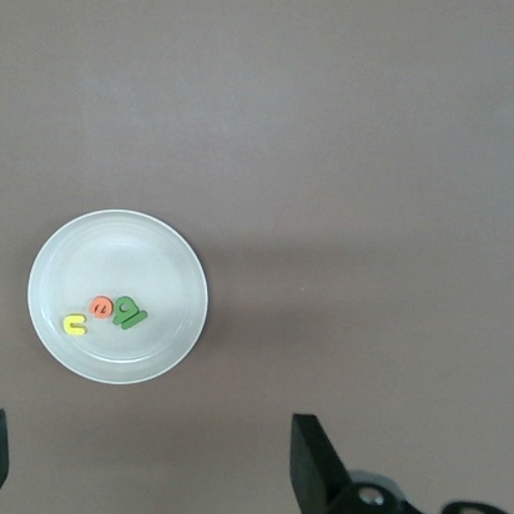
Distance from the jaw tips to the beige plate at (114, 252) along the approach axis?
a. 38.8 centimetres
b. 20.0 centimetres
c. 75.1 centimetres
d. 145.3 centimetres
a
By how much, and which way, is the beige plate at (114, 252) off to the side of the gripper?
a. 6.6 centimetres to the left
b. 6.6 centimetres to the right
a
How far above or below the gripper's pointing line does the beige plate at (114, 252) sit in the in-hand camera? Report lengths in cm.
1.0 centimetres up
